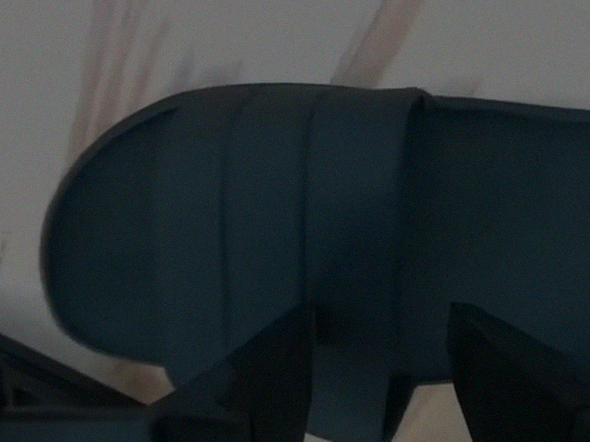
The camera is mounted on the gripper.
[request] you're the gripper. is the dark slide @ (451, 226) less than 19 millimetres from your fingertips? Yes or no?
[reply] no
